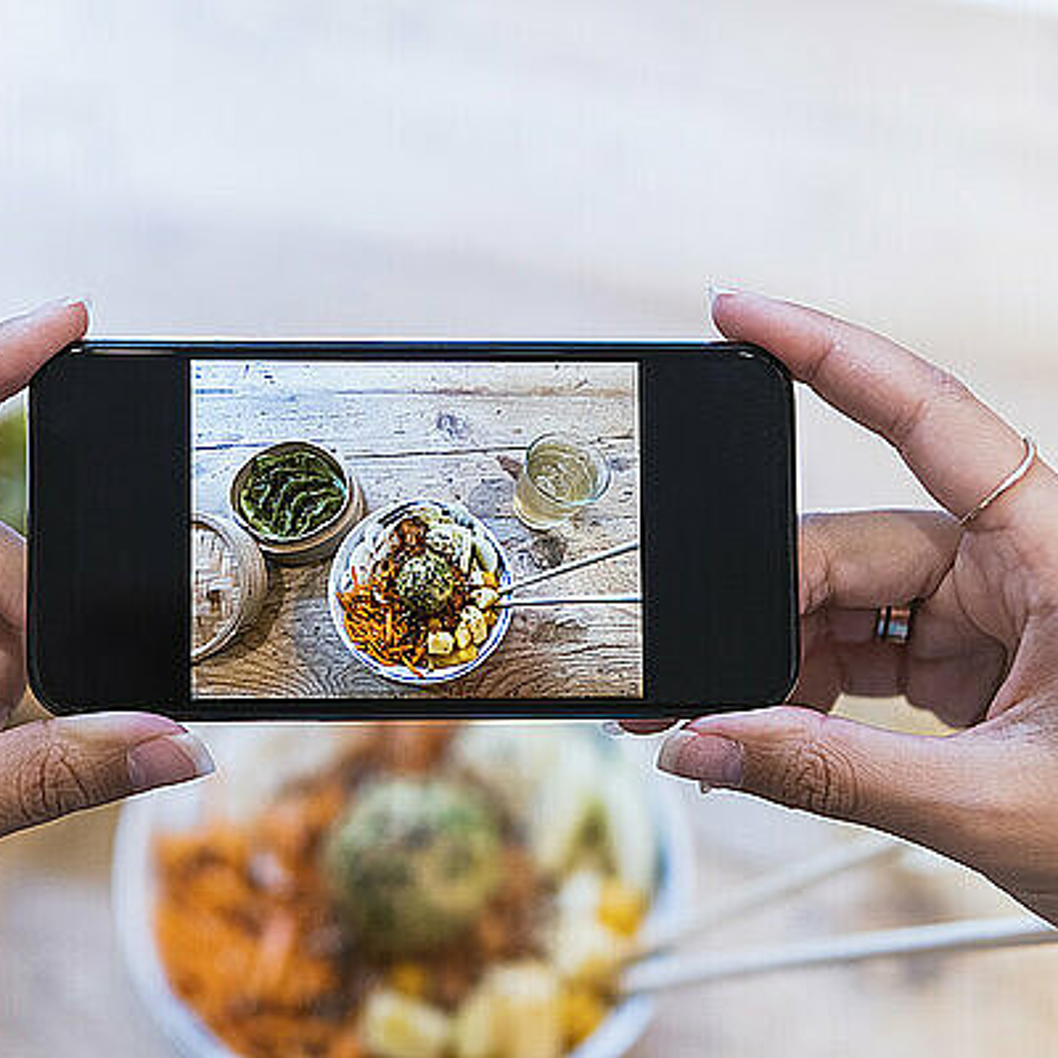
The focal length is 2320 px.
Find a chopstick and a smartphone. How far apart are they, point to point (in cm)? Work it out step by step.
Chopstick: at (845, 953), depth ≈ 63.5 cm
Smartphone: at (413, 530), depth ≈ 49.7 cm
Gap in the image plane ≈ 16.6 cm
Depth gap = 63.5 - 49.7 = 13.8 cm
Total distance = sqrt(gap in the image plane^2 + depth gap^2) = sqrt(16.6^2 + 13.8^2) = 21.6 cm
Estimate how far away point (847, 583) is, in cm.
54.4
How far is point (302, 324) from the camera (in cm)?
68.1
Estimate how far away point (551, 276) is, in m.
0.683
